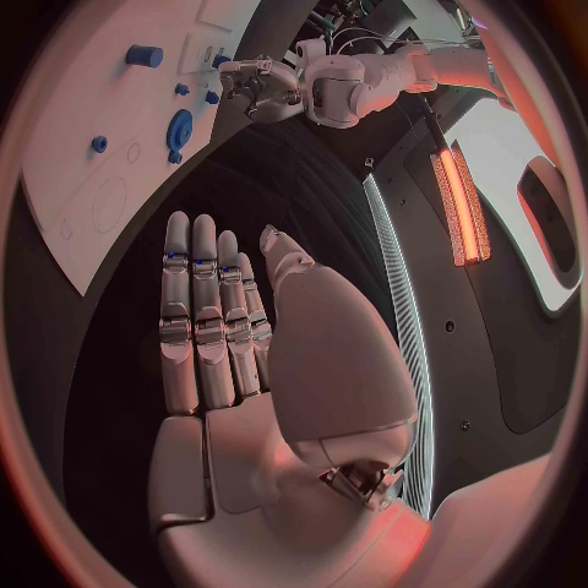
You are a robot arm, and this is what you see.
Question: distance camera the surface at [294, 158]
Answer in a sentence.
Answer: Its depth is about 1.22 m.

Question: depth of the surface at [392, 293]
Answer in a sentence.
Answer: I'd say 1.43 m.

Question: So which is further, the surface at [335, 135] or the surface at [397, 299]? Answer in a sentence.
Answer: I think the surface at [335, 135].

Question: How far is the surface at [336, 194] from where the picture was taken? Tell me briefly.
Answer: Depth: 1.47 m.

